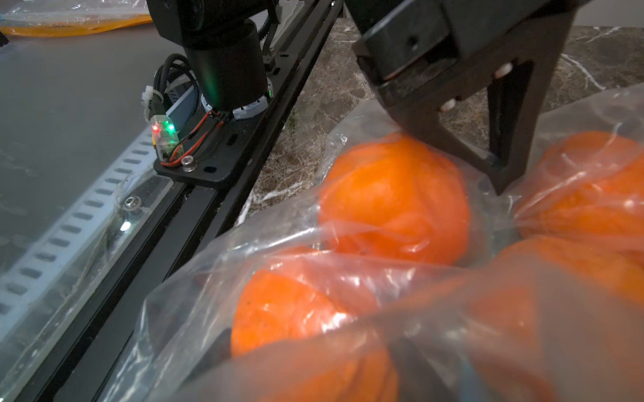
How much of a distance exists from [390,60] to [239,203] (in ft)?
0.484

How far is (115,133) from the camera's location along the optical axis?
235 millimetres

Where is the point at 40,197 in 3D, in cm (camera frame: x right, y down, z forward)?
(-22.9, -0.3, 18.9)

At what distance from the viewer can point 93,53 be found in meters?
0.339

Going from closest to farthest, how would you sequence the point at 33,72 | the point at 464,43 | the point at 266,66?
the point at 464,43, the point at 266,66, the point at 33,72

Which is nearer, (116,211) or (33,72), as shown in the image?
(116,211)

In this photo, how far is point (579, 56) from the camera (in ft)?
0.950

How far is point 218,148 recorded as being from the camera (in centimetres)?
20.3

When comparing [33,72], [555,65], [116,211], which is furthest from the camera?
[33,72]

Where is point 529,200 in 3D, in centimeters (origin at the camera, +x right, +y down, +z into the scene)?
(10.3, 0.0, 12.7)

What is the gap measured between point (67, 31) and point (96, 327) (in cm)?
48.7

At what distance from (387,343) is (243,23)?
224mm

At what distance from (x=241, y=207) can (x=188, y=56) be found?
12.3 centimetres

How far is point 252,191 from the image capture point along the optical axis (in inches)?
7.54

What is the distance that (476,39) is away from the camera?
6.8cm

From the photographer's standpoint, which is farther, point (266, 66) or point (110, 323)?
point (266, 66)

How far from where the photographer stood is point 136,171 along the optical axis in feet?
0.670

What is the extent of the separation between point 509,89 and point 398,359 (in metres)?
0.114

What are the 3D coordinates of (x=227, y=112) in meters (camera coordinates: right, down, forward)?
(-0.087, -0.076, 0.222)

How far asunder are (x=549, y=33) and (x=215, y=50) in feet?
0.643

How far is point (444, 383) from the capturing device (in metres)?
0.091

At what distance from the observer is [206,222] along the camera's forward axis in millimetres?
178

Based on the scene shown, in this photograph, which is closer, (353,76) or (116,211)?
(116,211)
